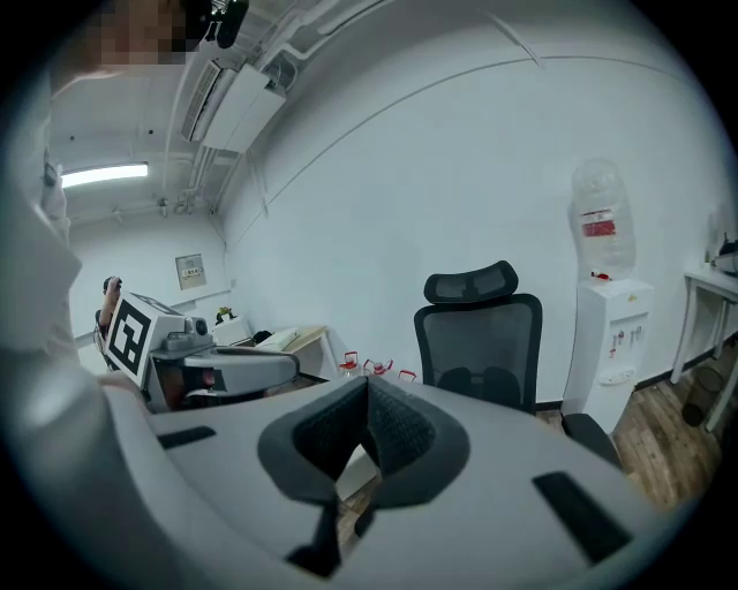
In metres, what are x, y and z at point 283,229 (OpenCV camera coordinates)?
(-0.845, -0.626, 1.563)

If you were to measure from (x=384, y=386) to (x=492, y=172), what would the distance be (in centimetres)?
107.3

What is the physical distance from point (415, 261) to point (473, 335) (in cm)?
53.0

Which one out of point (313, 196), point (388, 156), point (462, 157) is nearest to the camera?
point (462, 157)

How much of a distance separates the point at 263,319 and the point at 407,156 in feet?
8.084

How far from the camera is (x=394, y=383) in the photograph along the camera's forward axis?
0.309 ft

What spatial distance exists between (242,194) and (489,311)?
9.560 feet

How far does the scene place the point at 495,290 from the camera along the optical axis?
0.552 meters

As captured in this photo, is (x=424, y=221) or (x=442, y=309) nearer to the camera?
(x=442, y=309)

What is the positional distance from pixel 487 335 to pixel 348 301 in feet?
3.130

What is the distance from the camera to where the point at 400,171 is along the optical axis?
901 millimetres

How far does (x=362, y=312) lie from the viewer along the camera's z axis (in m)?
1.269

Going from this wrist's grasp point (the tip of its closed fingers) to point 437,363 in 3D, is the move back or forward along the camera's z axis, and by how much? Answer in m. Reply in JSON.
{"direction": "forward", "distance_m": 0.565}

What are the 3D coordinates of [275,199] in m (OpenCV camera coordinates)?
(-0.963, -0.961, 1.540)

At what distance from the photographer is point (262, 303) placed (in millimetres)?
2111

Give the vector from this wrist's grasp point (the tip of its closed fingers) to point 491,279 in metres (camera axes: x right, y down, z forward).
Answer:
(0.474, -0.105, 0.473)

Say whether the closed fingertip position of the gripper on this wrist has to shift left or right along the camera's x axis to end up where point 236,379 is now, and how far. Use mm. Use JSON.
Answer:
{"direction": "left", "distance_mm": 100}

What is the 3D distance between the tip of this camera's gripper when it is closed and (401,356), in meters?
1.156

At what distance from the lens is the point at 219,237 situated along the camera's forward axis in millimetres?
2528

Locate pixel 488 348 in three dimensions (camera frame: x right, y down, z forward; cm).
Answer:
(45.9, 21.3, 57.5)

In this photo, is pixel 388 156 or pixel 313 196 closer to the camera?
pixel 388 156

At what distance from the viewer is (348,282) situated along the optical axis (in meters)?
1.279

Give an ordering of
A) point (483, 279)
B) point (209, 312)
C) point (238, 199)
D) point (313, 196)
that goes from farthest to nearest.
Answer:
point (209, 312)
point (238, 199)
point (313, 196)
point (483, 279)

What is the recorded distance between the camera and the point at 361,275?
3.952ft

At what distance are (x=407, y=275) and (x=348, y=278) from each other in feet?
1.470

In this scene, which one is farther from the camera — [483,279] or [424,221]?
[424,221]

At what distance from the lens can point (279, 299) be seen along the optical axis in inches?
72.58
